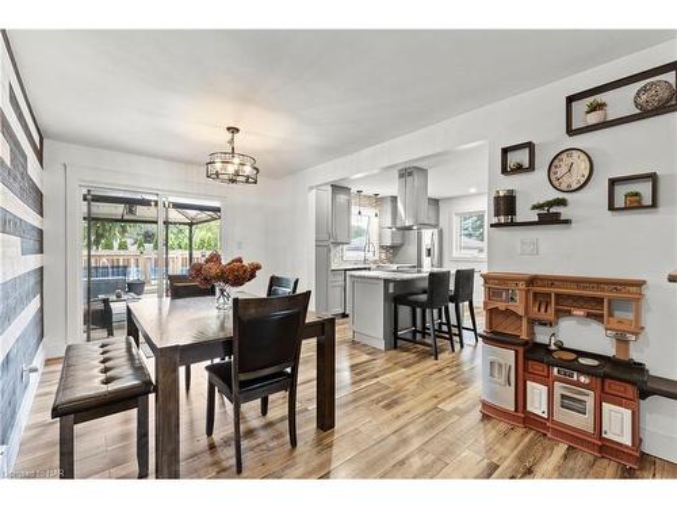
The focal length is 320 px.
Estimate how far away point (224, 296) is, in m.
2.369
